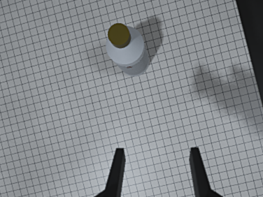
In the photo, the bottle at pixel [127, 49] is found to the left of the gripper.
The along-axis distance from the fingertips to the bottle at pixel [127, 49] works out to twenty centimetres.
